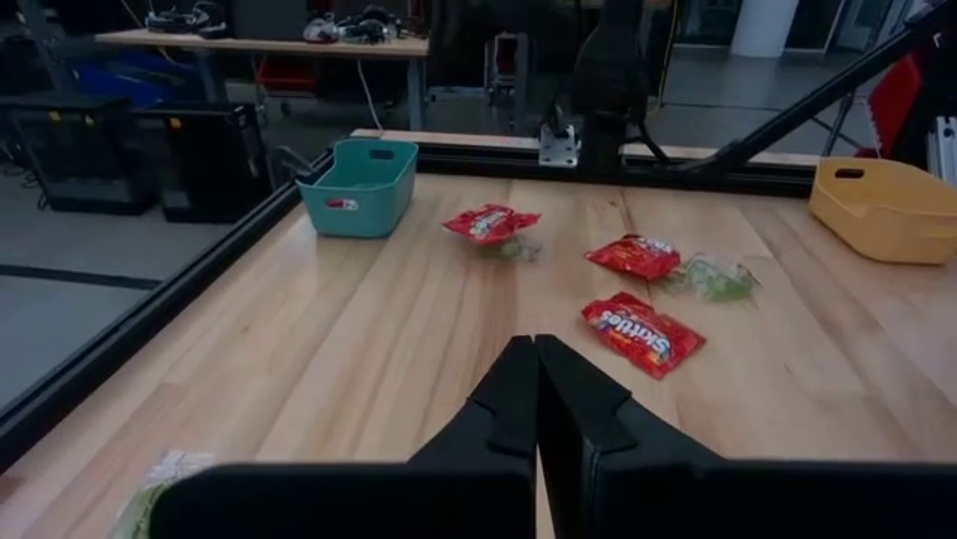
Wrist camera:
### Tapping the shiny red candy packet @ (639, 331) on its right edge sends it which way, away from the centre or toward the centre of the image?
toward the centre

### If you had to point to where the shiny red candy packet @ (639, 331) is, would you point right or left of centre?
right

